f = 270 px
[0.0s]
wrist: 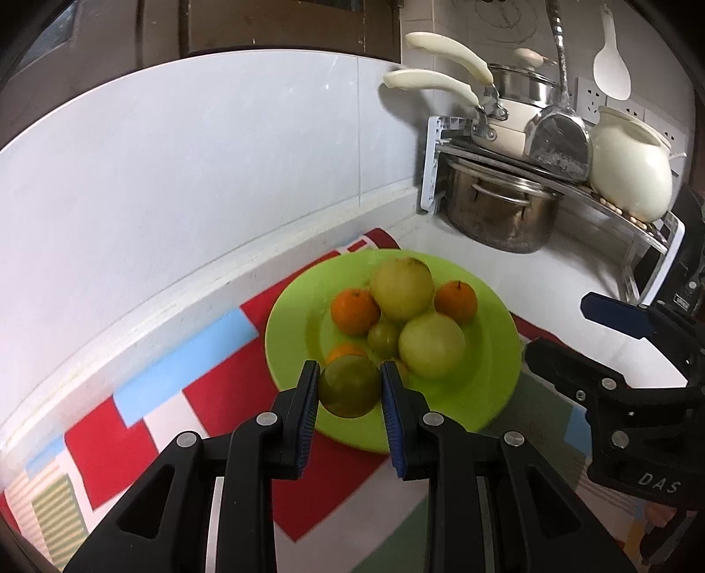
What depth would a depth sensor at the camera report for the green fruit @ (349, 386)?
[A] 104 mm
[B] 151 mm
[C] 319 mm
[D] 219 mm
A
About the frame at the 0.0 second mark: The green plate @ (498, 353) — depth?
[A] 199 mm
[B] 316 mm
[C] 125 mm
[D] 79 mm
A
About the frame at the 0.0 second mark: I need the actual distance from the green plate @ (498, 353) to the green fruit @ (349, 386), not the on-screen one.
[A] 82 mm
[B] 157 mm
B
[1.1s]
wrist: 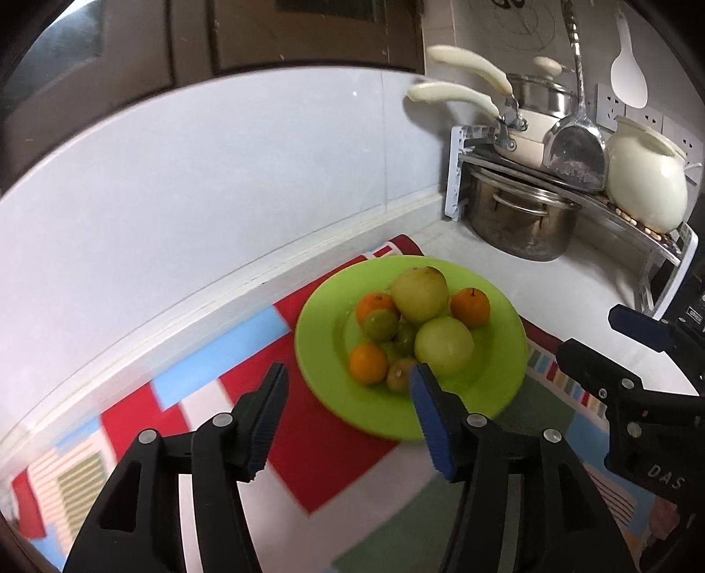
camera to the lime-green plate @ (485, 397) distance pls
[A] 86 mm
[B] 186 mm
B
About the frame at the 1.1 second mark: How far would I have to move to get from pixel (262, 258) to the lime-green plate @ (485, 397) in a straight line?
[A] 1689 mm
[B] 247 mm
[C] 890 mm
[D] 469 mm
B
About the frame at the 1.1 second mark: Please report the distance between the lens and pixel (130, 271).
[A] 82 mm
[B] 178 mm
B
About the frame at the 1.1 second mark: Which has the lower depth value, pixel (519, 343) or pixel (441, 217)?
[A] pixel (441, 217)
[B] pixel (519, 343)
B
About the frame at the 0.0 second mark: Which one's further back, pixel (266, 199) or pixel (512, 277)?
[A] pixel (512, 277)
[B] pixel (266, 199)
A
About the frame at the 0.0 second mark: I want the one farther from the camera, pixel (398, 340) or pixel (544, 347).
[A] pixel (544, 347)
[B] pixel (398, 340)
B
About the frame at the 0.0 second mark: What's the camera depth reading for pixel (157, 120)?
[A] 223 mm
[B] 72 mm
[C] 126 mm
C
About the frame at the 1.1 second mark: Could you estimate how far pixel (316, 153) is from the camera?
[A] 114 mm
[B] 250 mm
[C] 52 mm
B
